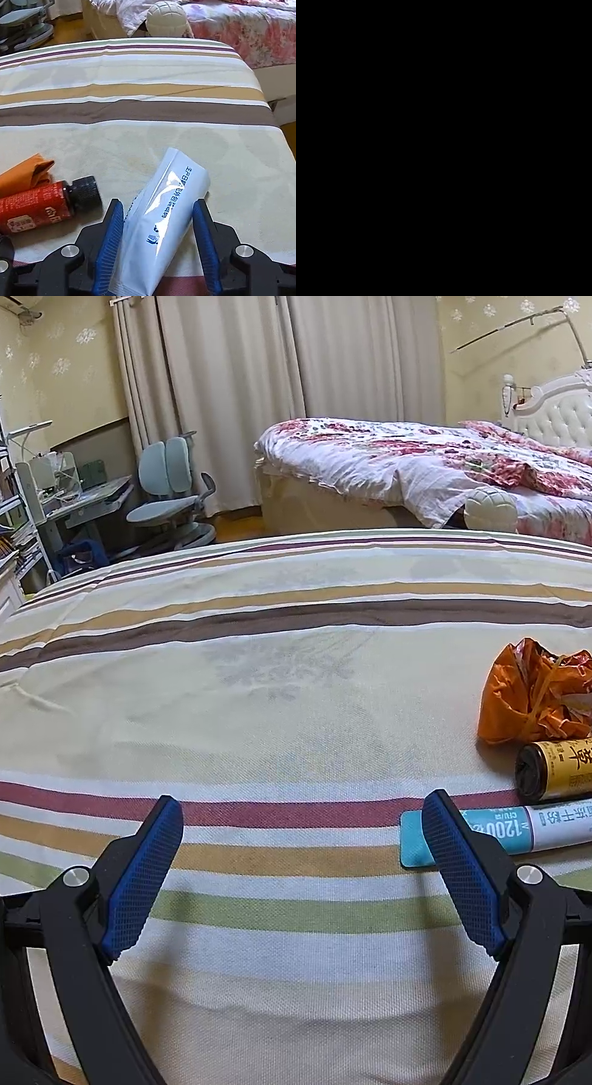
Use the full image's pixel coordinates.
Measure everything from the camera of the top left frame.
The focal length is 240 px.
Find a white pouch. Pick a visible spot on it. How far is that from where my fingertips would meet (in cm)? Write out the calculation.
Where the fingertips would meet: at (161, 213), depth ≈ 12.9 cm
White pouch: at (158, 230), depth ≈ 10.8 cm
Forward = object depth - fingertip depth = 10.8 - 12.9 = -2.1 cm
Right of the fingertips ≈ -0.1 cm
Down from the fingertips ≈ 0.2 cm
Straight-line distance = √(forward² + right² + down²) = √((-2.1)² + (-0.1)² + 0.2²) = 2.1 cm
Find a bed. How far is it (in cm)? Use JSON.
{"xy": [88, 106], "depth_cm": 21.4}
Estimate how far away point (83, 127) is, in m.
0.195
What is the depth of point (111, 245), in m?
0.091
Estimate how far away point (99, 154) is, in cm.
17.4
